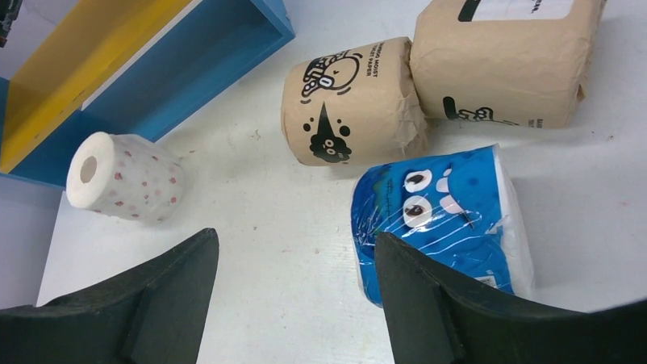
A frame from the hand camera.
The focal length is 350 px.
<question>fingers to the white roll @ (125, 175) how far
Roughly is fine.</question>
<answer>377 mm</answer>
